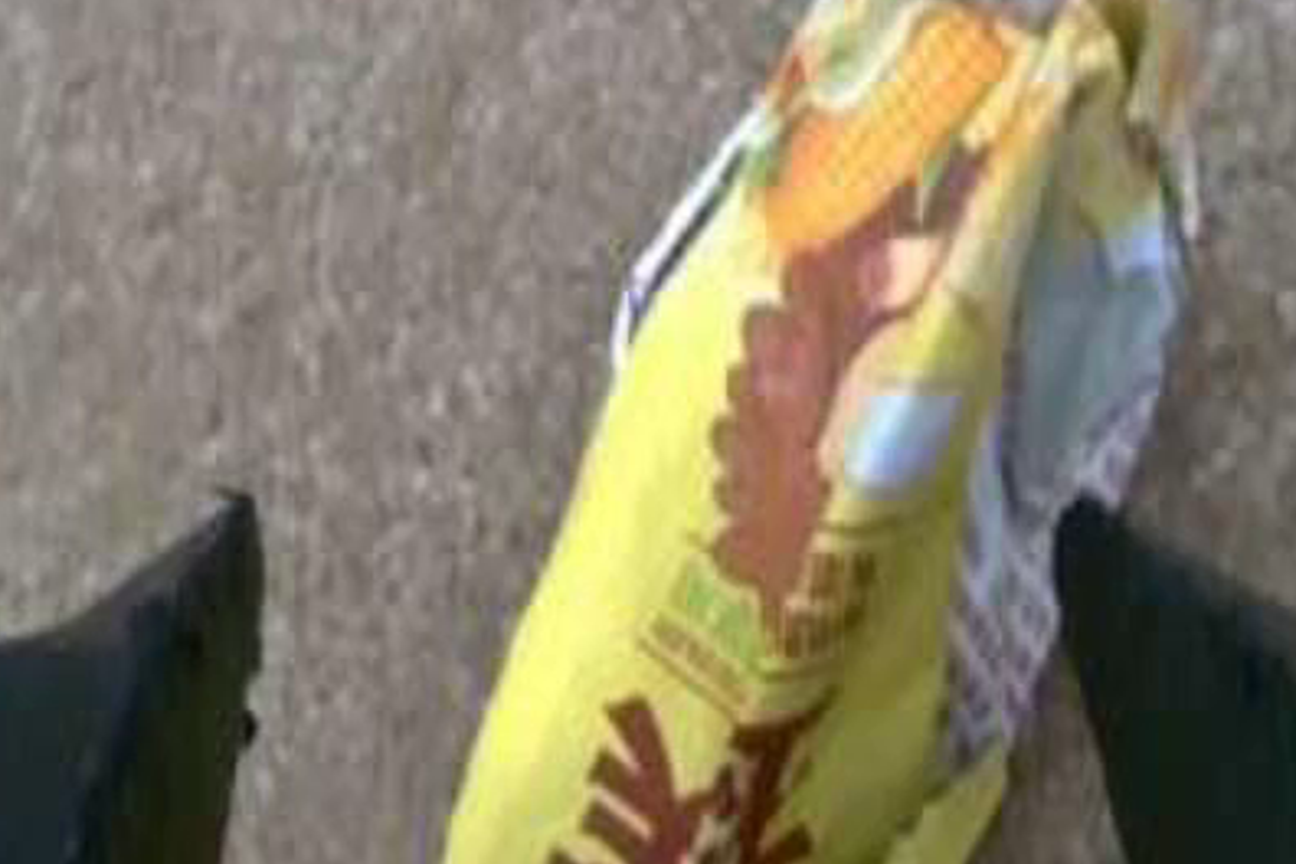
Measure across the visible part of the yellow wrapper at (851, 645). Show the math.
Real size ≈ 4.8 cm
Opposite edges: (554, 546), (1029, 704)
Size in pixels = √((1029 - 554)² + (704 - 546)²) = 501 px
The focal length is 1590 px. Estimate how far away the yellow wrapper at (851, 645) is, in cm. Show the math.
Distance = focal length × real size / size in pixels = 1590 × 4.8 / 501 = 15.2 cm
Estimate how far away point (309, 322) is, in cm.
21.4
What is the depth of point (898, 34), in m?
0.164
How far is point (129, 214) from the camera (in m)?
0.237
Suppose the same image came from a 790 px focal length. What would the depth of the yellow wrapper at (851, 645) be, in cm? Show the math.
Distance = focal length × real size / size in pixels = 790 × 4.8 / 501 = 7.6 cm
